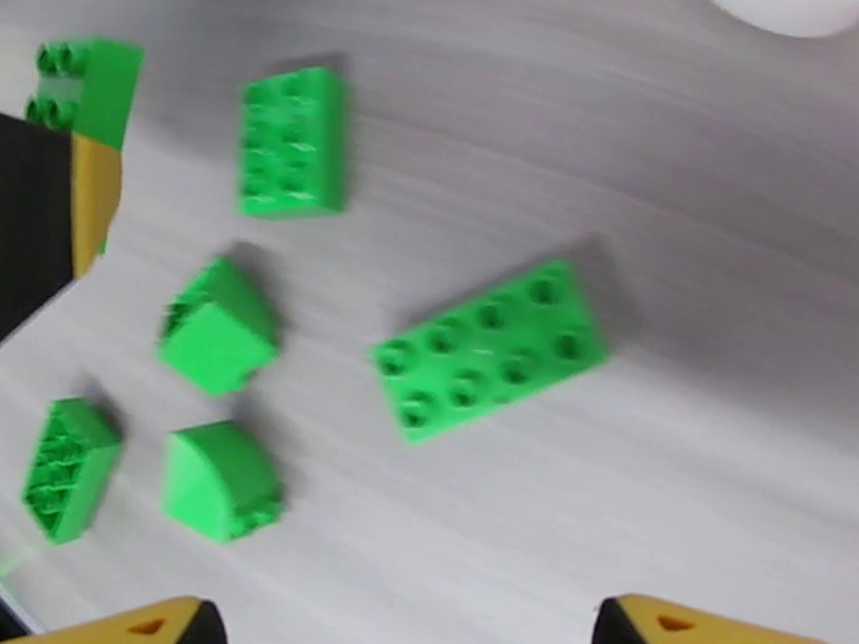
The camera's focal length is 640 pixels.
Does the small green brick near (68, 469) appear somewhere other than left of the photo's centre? no
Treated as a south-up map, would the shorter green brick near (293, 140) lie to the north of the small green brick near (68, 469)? no
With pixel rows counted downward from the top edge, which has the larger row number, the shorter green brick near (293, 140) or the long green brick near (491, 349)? the long green brick
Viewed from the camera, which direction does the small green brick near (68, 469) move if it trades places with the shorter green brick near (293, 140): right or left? right
